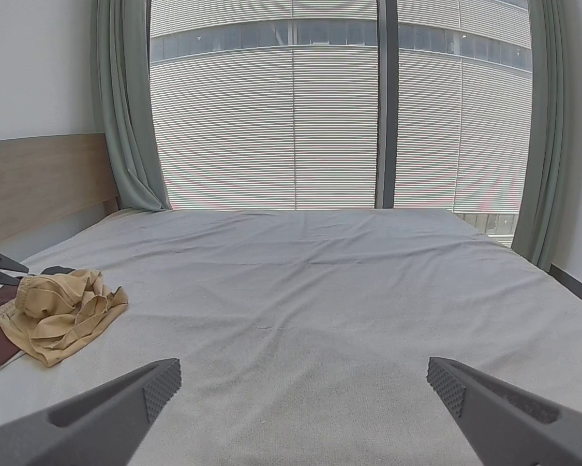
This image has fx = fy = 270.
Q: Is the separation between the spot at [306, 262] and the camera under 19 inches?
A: No.
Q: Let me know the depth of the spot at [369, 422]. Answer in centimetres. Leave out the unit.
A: 31.7
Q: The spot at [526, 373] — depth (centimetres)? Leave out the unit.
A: 33.2
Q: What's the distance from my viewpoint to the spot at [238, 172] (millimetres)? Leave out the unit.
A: 1528
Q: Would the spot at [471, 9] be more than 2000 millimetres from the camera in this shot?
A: No.
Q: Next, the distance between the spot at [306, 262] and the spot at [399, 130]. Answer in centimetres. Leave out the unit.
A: 98.9
